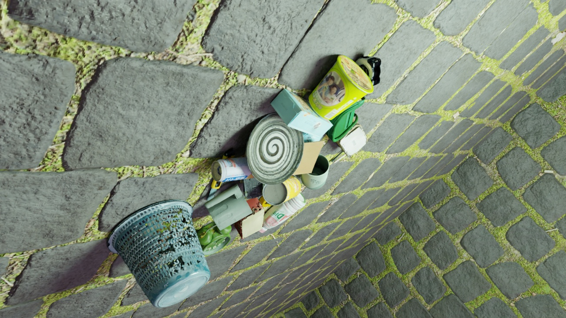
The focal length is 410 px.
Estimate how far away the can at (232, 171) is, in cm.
97.8
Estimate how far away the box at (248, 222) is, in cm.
128.9
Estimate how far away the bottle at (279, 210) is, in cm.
141.8
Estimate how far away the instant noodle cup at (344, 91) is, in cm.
94.2
